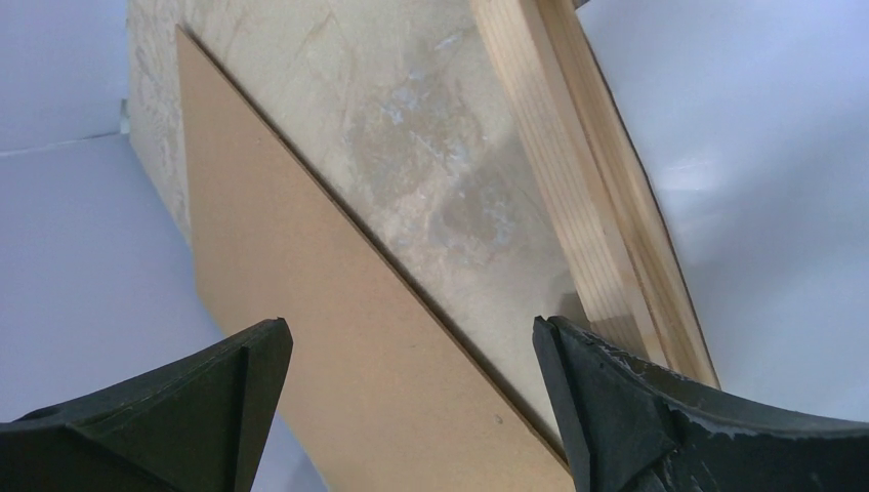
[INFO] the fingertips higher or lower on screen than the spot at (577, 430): higher
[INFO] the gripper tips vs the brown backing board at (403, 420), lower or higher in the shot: higher
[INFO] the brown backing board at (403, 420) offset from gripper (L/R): 1.4 centimeters left
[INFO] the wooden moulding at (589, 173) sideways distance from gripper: 4.7 centimeters right
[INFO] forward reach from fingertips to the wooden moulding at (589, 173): 1.2 centimeters
